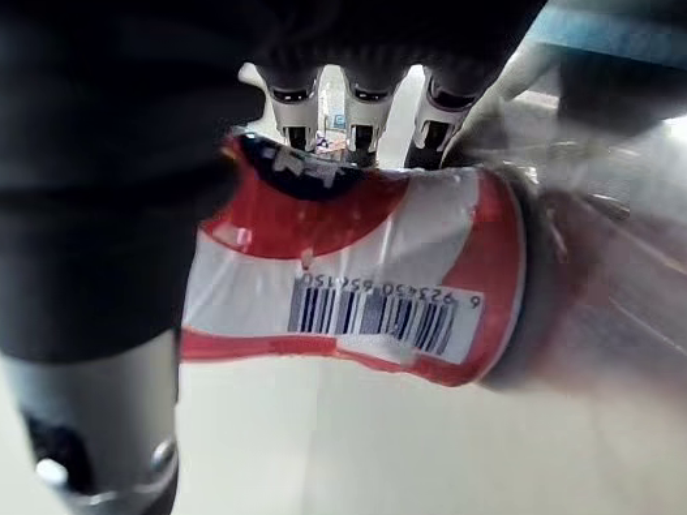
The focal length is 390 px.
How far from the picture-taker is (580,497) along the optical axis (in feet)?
0.54

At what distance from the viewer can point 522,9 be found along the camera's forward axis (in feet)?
0.26

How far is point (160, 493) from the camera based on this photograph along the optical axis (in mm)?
80

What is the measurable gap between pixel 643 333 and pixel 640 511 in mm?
62

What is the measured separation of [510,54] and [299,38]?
0.158 feet

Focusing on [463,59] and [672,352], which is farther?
[672,352]

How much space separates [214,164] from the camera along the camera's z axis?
6.4cm

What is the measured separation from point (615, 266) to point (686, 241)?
2.1cm

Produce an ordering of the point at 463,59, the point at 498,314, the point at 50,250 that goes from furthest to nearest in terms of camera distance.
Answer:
the point at 498,314 > the point at 463,59 > the point at 50,250

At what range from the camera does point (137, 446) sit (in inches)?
2.83

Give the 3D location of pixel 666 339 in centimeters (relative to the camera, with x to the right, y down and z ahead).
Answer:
(10.4, 2.7, 13.8)

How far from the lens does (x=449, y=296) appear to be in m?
0.12

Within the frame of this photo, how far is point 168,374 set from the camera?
0.241ft

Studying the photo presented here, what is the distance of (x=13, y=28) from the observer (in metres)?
0.04

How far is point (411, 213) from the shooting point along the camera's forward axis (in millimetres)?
114

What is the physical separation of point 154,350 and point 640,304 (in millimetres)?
154

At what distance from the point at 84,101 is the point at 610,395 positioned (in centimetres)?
18.2

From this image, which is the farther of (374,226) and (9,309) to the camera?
(374,226)

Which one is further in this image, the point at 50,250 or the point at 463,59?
the point at 463,59

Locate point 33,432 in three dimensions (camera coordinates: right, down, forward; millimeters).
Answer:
(-55, 31, 65)

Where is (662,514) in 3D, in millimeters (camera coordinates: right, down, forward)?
(105, 85, 139)

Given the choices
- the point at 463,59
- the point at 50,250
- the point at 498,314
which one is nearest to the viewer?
the point at 50,250
